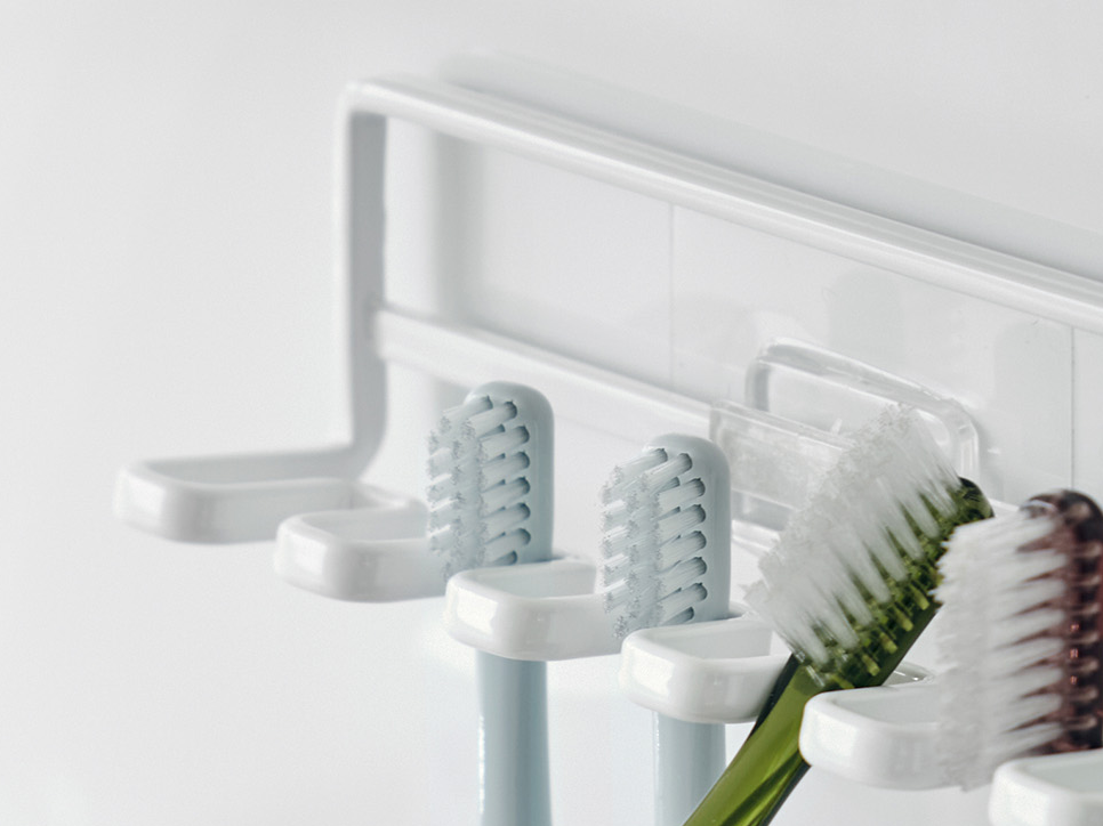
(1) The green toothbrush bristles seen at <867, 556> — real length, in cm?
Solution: 2.5 cm, roughly.
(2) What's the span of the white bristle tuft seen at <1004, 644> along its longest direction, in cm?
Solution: Around 2.5 cm long.
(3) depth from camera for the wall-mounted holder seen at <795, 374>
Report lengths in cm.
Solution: 43.6 cm from the camera.
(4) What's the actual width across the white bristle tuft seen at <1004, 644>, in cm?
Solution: Maybe 1.1 cm.
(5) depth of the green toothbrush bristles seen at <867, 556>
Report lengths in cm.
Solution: That's 38.8 cm.
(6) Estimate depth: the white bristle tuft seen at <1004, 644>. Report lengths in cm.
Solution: 37.2 cm or so.
